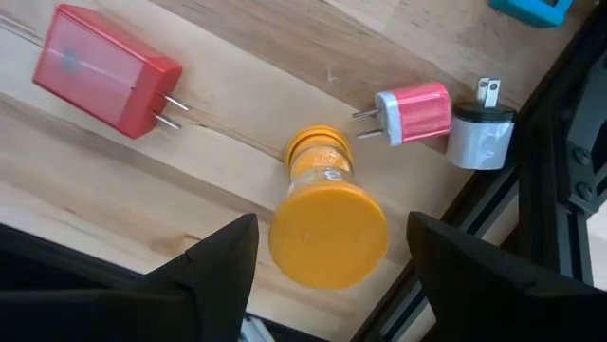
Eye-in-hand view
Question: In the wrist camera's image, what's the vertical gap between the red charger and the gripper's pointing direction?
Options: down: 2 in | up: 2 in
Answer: up: 2 in

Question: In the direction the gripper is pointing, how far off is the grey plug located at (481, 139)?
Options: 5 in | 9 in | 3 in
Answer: 3 in

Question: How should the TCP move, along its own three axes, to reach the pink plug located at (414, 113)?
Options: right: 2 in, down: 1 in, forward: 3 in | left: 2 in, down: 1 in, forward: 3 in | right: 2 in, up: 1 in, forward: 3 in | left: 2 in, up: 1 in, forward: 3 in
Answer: right: 2 in, up: 1 in, forward: 3 in

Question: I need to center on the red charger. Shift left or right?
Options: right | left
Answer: left

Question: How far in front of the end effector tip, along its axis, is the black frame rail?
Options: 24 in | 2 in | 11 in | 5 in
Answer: 2 in

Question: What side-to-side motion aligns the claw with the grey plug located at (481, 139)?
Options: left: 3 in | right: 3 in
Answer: right: 3 in

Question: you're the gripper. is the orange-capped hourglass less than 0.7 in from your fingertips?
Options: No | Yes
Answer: Yes

